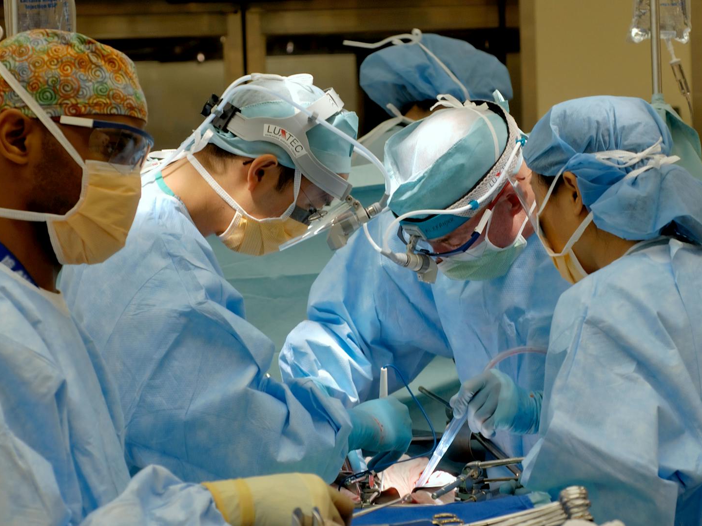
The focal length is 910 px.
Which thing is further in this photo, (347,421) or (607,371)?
(347,421)

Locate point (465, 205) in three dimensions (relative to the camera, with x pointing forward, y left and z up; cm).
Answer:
(203, -26, 13)

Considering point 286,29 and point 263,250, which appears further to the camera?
point 286,29

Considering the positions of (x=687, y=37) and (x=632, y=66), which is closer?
(x=687, y=37)

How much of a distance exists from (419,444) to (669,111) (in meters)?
1.15

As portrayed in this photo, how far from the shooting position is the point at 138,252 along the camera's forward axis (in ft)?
5.57

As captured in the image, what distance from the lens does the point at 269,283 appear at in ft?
10.1

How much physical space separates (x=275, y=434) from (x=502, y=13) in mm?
3393

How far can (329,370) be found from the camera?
242 cm

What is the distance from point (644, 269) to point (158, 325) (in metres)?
0.85

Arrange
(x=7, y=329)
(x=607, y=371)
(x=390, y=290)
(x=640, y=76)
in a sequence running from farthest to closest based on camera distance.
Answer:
1. (x=640, y=76)
2. (x=390, y=290)
3. (x=607, y=371)
4. (x=7, y=329)

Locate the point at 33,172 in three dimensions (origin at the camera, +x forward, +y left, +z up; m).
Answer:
(1.24, 0.43, 0.12)

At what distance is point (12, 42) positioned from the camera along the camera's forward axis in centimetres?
127

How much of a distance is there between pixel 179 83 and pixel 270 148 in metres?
2.89

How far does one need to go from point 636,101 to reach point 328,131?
24.8 inches

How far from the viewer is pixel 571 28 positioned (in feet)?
13.5

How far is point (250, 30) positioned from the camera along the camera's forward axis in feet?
14.9

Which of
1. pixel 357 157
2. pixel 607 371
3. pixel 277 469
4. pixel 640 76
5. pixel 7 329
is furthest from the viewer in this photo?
pixel 640 76

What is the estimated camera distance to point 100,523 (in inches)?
42.1

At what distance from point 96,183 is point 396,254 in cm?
95

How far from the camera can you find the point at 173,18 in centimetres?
456

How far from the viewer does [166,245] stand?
1.71 metres

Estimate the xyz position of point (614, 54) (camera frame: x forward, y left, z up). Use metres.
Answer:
(4.09, -1.20, 0.95)
